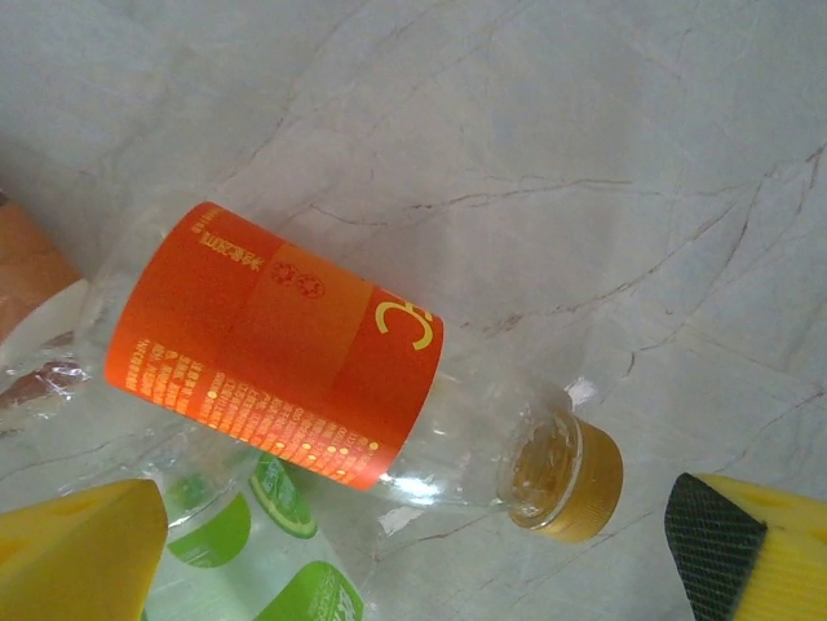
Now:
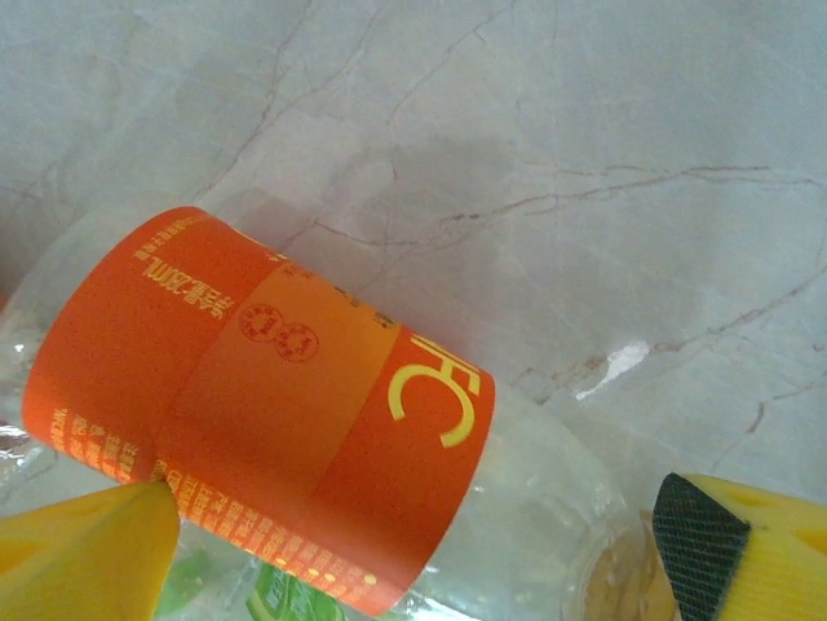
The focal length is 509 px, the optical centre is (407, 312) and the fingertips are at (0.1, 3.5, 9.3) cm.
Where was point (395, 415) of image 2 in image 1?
[382, 330]
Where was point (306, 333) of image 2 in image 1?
[316, 280]
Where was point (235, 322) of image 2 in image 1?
[268, 273]
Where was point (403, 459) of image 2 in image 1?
[390, 357]
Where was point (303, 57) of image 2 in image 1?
[310, 86]
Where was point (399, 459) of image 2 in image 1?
[388, 357]
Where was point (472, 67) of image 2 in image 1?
[430, 101]
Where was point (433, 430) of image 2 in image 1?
[407, 339]
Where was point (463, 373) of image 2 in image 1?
[420, 310]
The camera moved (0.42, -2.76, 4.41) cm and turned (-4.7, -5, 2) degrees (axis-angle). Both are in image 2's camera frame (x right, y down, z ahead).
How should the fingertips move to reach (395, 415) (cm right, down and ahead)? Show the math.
In image 1: (382, 330)
Lens distortion: small
Without the rotation = (382, 330) rotated by (4.7, 5, -2) degrees = (426, 288)
Parallax in y = 288 - 415 = -127 px
Pixels from centre = 288 - 312 = -24 px
Depth = (focal length · move down - pixels from centre · move ahead) / parallax = (509 · (-2.76) - (-24) · 4.41) / (-127) = (-1404.84 - (-105.84)) / (-127) = -1299 / (-127) = 10.2 cm
Right of the camera = (x - centre x) · depth / focal length = (395 - 407) · 10.2 / 509 = -0.2 cm
Down from the camera = (y - centre y) · depth / focal length = (415 - 312) · 10.2 / 509 = 2.1 cm
Offset = (right, down, depth) - fingertips = (-0.2, 2.1, 10.2) - (0.1, 3.5, 9.3) = (-0.3, -1.4, 0.9) cm
Between the fingers? maybe
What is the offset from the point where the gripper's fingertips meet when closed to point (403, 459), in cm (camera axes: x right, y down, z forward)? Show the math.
In image 1: (390, 357)
Lens distortion: small
Without the rotation = (390, 357) rotated by (4.7, 5, -2) degrees = (435, 315)
Parallax in y = 315 - 459 = -144 px
Pixels from centre = 315 - 312 = 3 px
Depth = (focal length · move down - pixels from centre · move ahead) / parallax = (509 · (-2.76) - 3 · 4.41) / (-144) = (-1404.84 - 13.23) / (-144) = -1418.07 / (-144) = 9.8 cm
Right of the camera = (x - centre x) · depth / focal length = (403 - 407) · 9.8 / 509 = -0.1 cm
Down from the camera = (y - centre y) · depth / focal length = (459 - 312) · 9.8 / 509 = 2.8 cm
Offset = (right, down, depth) - fingertips = (-0.1, 2.8, 9.8) - (0.1, 3.5, 9.3) = (-0.2, -0.7, 0.5) cm
Between the fingers? maybe
